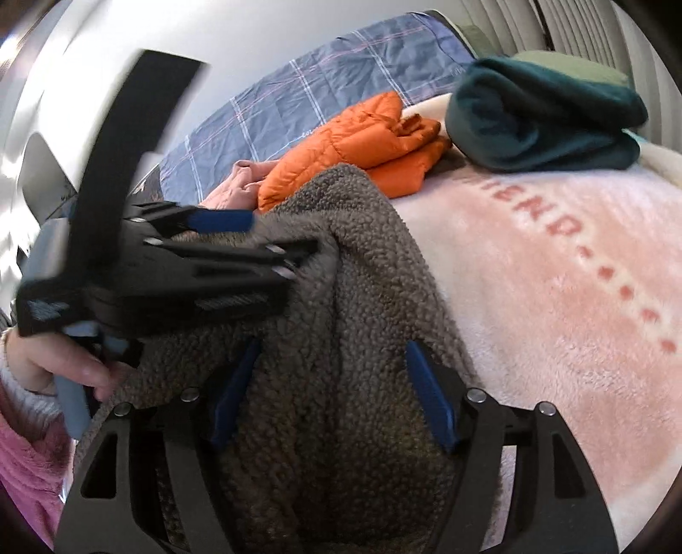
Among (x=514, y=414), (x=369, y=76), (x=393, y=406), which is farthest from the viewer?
(x=369, y=76)

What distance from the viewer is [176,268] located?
76 millimetres

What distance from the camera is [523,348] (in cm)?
10.1

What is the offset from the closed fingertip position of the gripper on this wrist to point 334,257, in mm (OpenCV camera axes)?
(-3, -48, 10)

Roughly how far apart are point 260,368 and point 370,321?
0.053 meters

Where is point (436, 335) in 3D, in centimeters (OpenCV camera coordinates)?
(4.2, 2.4, 10.5)

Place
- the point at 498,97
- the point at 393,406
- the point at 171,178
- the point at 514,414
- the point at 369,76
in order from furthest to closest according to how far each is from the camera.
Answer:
the point at 171,178, the point at 369,76, the point at 498,97, the point at 393,406, the point at 514,414

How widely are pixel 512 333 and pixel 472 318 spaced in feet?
0.082

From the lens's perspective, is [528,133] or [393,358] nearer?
[393,358]

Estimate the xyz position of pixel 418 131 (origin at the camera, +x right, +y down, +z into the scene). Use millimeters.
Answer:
(93, -170, 260)

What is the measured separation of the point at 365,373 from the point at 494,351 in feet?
0.215

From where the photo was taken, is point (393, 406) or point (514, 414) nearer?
point (514, 414)

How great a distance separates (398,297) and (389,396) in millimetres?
44

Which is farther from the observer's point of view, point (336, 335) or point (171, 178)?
point (171, 178)

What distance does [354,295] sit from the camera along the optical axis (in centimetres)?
12.7

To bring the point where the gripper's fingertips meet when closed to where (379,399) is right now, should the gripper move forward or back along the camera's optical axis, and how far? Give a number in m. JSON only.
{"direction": "back", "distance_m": 0.031}

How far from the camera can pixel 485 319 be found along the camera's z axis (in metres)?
0.123

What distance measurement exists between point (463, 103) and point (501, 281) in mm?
152

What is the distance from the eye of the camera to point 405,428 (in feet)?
0.284

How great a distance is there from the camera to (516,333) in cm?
10.8

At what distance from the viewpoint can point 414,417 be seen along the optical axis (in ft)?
0.290

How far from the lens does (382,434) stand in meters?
0.088

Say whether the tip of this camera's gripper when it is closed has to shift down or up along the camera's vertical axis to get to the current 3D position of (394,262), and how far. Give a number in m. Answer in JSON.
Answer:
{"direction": "up", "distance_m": 0.044}

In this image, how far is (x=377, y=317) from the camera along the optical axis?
0.118 metres

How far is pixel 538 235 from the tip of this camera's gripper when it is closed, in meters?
0.145

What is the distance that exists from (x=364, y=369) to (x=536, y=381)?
82 millimetres

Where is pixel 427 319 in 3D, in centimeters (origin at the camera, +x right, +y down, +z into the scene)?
(3.9, 1.8, 10.9)
